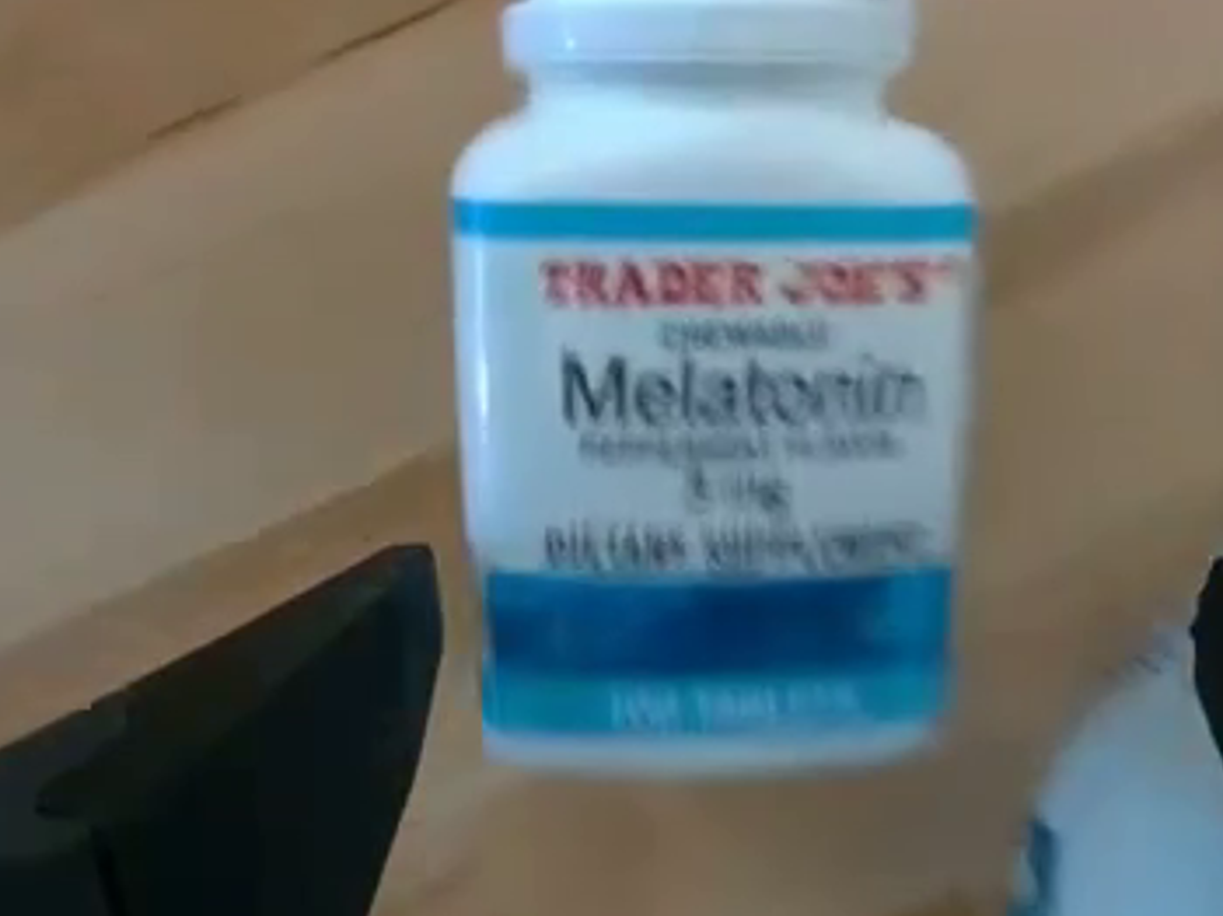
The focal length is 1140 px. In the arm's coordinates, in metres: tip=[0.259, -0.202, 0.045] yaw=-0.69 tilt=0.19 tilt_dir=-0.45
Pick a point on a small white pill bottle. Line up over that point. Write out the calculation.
Small white pill bottle: at (714, 316)
Spot straight below the gripper: (817, 592)
Offset right in the image ≈ -0.009 m
Offset up in the image ≈ 0.027 m
Image right, in the arm's axes = (cos(yaw), sin(yaw)) = (cos(-0.69), sin(-0.69)) = (0.771, -0.637)
Image up, in the arm's axes = (-sin(yaw), cos(yaw)) = (0.637, 0.771)
Move = offset right · image right + offset up · image up = -0.009 · (0.771, -0.637) + 0.027 · (0.637, 0.771) = (0.010, 0.027) m
New position = tip + move = (0.259, -0.202) + (0.010, 0.027) = (0.269, -0.175) m
Distance to move = √(0.010² + 0.027²) = 0.029 m
Lined up before moving (within 0.02 m)? 0.029 ≥ 0.02, so no
